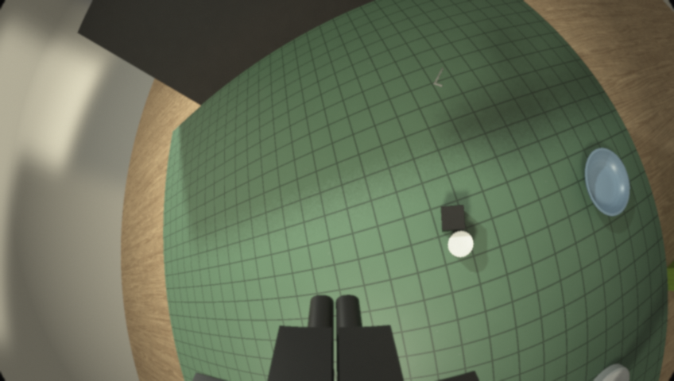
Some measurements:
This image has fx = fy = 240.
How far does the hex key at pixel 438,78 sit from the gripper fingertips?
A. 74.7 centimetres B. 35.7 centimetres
B.
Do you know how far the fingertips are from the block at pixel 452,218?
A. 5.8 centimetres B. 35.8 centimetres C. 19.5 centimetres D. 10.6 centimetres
C.
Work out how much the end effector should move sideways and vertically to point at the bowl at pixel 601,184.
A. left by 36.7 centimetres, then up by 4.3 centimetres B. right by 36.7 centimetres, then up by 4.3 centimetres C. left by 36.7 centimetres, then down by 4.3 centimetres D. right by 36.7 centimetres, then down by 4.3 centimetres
B.
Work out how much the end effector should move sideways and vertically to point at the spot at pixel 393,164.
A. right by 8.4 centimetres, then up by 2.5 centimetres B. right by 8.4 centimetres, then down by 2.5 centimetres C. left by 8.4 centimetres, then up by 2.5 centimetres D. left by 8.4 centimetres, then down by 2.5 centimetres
A.
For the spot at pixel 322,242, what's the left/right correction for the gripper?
Left by 1.8 centimetres
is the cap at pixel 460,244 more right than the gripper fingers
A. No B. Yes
B.
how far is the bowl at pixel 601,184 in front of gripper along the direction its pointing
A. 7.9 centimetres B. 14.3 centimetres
A.
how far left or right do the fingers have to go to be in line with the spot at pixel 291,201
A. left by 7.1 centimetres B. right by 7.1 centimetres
A.
